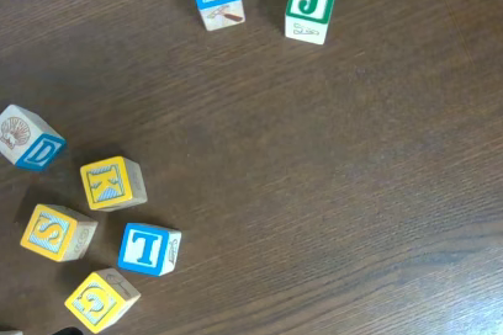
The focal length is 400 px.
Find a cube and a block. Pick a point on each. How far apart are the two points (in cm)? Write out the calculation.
Cube: pixel (59, 230), depth ≈ 26.6 cm
Block: pixel (27, 141), depth ≈ 26.8 cm
Gap in the image plane ≈ 6.5 cm
Depth gap = 26.8 - 26.6 = 0.2 cm
Straight-line distance = sqrt(gap in the image plane^2 + depth gap^2) = sqrt(6.5^2 + 0.2^2) = 6.5 cm
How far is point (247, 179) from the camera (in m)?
0.298
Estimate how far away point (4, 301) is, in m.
0.294
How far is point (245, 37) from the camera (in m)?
0.304
